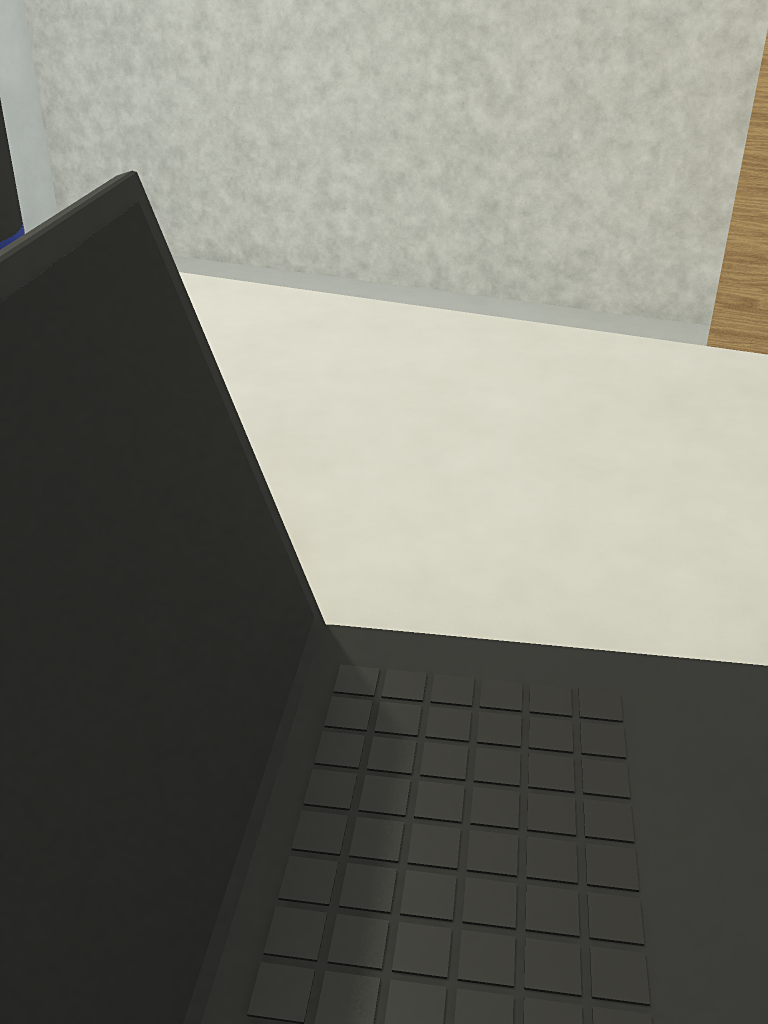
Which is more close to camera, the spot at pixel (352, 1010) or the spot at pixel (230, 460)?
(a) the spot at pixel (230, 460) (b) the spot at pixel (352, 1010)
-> b
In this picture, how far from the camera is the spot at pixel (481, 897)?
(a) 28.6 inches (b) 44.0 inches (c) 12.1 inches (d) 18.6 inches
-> c
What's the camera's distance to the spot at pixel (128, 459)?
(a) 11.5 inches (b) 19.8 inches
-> a
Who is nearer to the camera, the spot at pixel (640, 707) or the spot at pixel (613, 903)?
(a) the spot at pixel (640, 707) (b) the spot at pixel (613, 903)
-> b
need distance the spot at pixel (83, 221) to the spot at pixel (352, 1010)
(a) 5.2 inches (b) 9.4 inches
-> b
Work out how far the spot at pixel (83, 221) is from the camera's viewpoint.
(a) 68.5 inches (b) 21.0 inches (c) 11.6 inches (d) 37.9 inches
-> c
